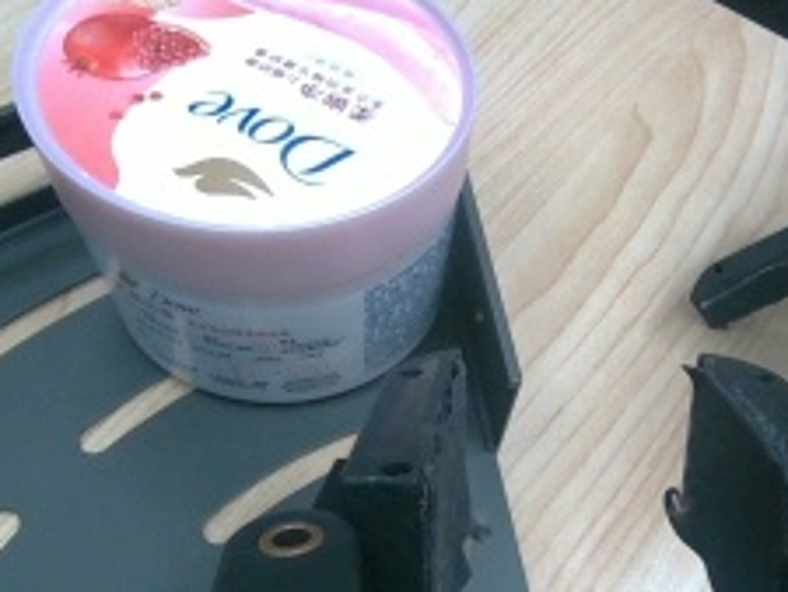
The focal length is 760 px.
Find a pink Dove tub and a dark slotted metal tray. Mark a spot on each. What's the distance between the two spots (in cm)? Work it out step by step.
Pink Dove tub: at (246, 103), depth ≈ 15.9 cm
Dark slotted metal tray: at (8, 523), depth ≈ 17.7 cm
Difference in the image plane ≈ 11.1 cm
Depth difference = 17.7 − 15.9 = 1.8 cm
Distance = √(difference in the image plane² + depth difference²) = √(11.1² + 1.8²) = 11.2 cm
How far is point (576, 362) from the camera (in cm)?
22.7
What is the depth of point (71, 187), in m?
0.147
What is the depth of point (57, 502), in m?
0.181
